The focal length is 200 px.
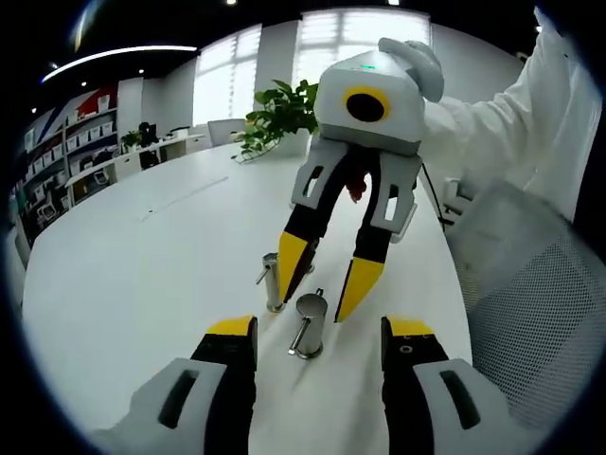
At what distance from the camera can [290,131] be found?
743mm

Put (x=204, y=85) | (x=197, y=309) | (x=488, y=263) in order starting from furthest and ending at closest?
(x=204, y=85), (x=488, y=263), (x=197, y=309)

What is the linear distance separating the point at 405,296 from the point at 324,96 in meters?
0.216

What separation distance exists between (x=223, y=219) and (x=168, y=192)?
26.7cm

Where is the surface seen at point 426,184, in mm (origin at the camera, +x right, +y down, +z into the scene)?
(1310, -562, 2087)

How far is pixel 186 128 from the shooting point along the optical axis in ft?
8.792

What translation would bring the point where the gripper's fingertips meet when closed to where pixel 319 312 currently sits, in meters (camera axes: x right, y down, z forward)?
(-0.002, -0.007, 0.005)

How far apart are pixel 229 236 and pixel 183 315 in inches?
5.81

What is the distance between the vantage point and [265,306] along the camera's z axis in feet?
0.613

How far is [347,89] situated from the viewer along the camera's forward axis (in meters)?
0.089

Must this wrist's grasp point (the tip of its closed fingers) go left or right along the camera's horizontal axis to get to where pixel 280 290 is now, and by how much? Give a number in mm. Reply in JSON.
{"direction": "left", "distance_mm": 30}

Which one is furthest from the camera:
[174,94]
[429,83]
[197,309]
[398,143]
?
[174,94]

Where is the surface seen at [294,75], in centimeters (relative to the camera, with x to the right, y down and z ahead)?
(-28.3, -205.8, 204.7)

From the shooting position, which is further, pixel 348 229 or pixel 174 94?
pixel 174 94

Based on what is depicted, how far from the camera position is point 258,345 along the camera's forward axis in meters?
0.149

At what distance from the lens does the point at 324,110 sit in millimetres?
111

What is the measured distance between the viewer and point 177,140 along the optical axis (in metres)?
2.275

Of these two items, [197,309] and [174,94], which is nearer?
[197,309]

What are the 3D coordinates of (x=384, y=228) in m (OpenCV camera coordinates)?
(0.045, -0.002, 0.126)

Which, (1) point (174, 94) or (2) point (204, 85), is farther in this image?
(1) point (174, 94)

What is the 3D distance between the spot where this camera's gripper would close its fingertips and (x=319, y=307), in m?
0.013

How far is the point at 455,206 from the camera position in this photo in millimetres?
1384

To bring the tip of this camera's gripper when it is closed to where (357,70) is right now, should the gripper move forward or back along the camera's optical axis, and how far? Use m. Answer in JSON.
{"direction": "back", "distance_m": 0.036}

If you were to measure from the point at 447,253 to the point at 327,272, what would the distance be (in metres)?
0.219

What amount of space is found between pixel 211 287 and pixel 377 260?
0.584ft

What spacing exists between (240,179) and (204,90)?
12.501 feet

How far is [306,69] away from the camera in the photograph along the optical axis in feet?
6.502
